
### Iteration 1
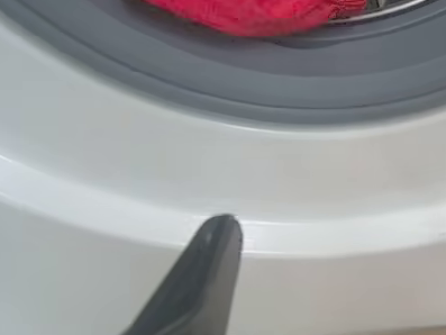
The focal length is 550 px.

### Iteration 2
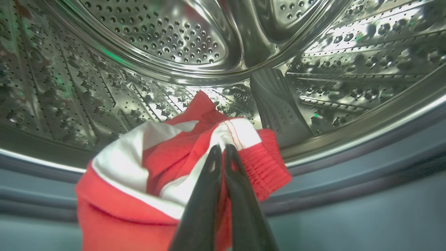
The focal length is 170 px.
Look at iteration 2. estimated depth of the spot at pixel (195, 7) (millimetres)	273
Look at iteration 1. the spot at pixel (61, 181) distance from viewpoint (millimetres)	300
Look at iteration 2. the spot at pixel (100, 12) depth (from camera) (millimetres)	261
